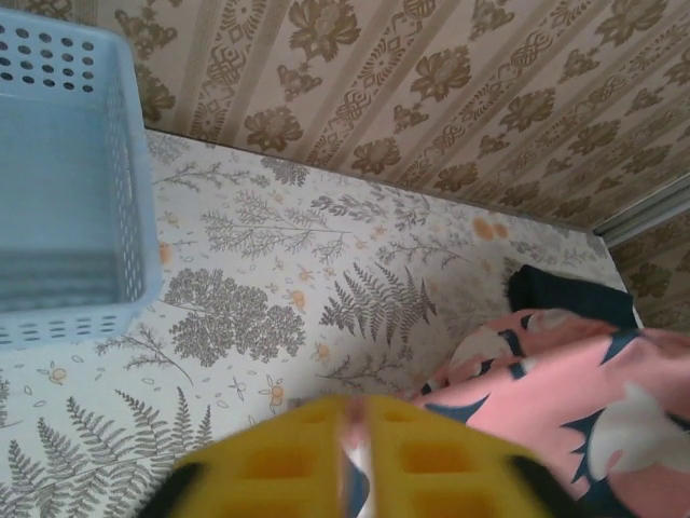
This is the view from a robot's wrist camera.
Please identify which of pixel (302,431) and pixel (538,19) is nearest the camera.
Pixel (302,431), I think.
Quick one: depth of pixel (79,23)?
34.4 cm.
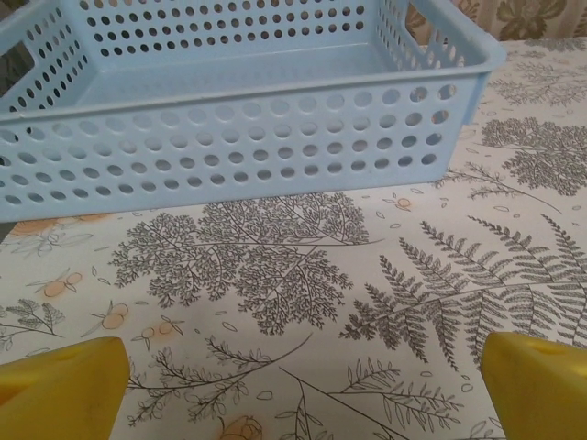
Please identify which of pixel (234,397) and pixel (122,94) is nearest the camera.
Pixel (234,397), I think.
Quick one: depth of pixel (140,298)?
19.6 cm.
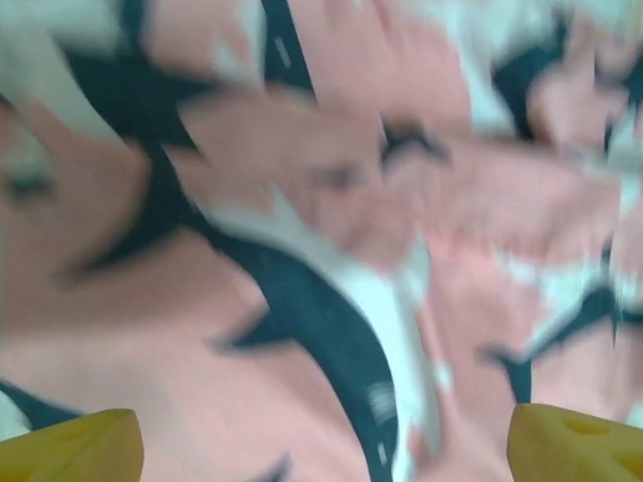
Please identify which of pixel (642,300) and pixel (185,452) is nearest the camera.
Pixel (185,452), I think.
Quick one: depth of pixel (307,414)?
20.0 cm.
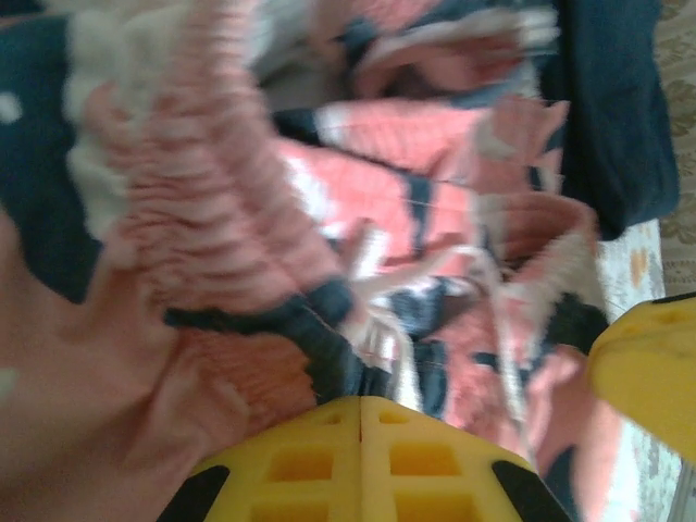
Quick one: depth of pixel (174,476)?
8.7 cm.
